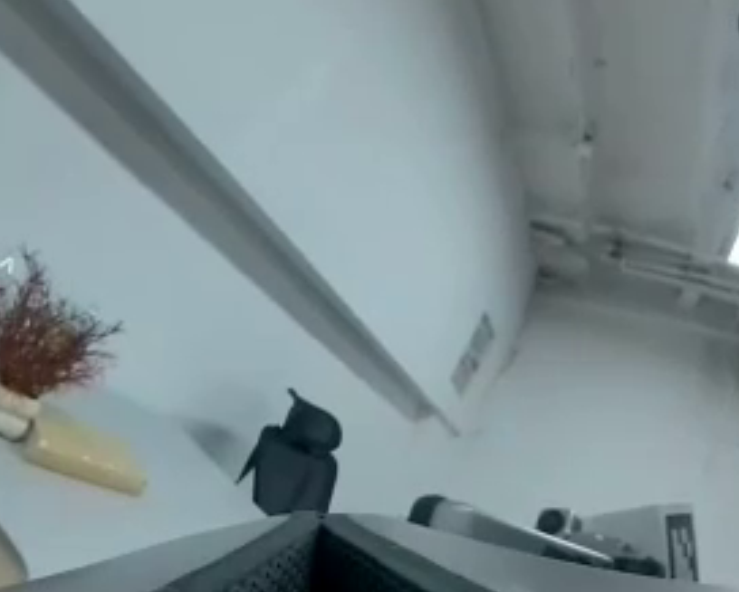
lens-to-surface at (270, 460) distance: 1.20 meters
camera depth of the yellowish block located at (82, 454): 0.53 meters
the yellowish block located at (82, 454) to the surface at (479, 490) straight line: 3.00 meters
